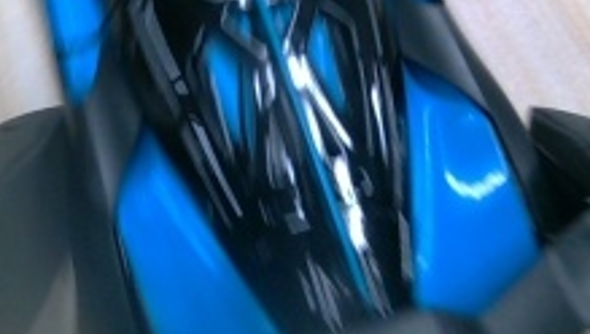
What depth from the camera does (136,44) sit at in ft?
0.25

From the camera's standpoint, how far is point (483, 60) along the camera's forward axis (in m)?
0.12

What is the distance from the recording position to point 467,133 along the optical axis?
78 millimetres

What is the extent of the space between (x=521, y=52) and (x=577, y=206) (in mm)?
50

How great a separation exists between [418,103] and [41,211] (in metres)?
0.05

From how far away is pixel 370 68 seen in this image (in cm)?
7.8

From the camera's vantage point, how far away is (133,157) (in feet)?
0.24

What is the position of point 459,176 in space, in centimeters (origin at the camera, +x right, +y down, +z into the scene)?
(2.1, 0.1, 7.6)

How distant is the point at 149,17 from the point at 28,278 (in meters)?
0.04

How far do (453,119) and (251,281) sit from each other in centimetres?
3.3

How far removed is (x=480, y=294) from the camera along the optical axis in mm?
72

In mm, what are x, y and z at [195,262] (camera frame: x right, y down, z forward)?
(-12, 11, 70)

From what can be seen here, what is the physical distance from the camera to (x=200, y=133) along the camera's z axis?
0.243 ft

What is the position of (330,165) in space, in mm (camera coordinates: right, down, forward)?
(4, 0, 74)

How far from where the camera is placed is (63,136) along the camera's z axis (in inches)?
3.23

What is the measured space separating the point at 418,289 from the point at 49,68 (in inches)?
3.12

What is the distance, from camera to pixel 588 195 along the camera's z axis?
0.264ft
